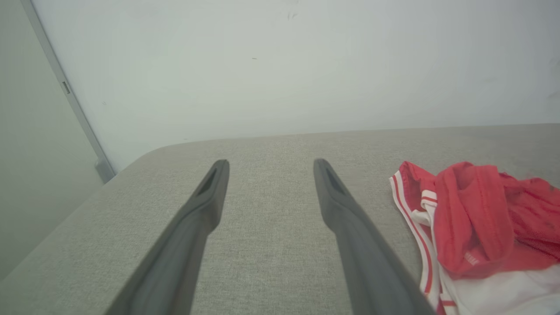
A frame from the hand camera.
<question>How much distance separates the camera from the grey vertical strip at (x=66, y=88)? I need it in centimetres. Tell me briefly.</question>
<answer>The estimated depth of the grey vertical strip at (x=66, y=88) from the camera is 65 cm.</answer>
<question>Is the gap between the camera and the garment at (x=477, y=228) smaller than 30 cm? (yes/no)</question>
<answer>yes</answer>
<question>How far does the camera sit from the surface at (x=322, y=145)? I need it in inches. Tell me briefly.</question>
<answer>Looking through the camera, the surface at (x=322, y=145) is about 17 in away.</answer>
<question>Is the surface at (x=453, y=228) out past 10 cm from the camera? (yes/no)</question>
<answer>yes</answer>
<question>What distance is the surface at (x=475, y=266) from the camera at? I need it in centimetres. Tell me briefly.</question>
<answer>The surface at (x=475, y=266) has a depth from the camera of 15 cm.</answer>
